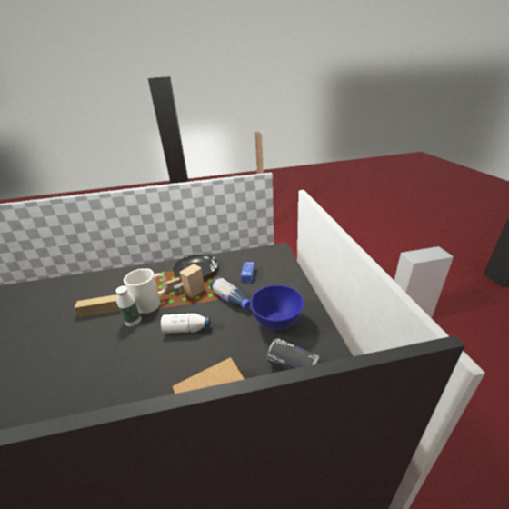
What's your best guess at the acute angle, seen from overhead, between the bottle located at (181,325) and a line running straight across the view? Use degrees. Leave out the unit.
1
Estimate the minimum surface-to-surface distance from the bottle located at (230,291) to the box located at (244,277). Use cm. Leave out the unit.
6.0
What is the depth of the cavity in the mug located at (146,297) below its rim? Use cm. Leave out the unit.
11.4
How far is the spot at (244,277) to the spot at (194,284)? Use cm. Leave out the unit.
18.1
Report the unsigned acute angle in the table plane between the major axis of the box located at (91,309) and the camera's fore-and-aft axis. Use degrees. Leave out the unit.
81
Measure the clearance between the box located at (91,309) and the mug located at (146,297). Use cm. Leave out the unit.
3.1
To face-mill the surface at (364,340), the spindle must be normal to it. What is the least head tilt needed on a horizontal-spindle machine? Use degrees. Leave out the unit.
0
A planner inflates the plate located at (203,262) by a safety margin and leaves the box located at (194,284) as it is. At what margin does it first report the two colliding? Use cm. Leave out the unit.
1.1
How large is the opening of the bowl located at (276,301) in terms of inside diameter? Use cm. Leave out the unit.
15.0
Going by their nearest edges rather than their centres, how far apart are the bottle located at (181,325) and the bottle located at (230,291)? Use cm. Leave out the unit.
9.2
